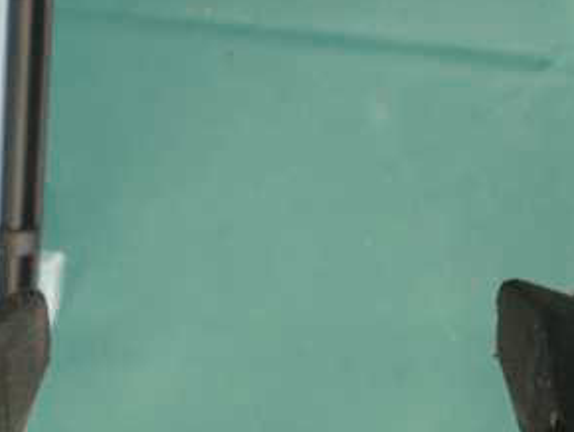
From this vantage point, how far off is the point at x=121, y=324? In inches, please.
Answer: Around 15.6in.
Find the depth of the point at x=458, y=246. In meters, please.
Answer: 0.388m.
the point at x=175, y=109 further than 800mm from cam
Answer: Nope
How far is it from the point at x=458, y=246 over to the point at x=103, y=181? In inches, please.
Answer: My estimate is 4.3in.
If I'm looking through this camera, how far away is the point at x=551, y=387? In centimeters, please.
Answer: Roughly 14.0cm from the viewpoint.
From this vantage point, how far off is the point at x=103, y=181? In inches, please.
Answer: I'd say 15.2in.
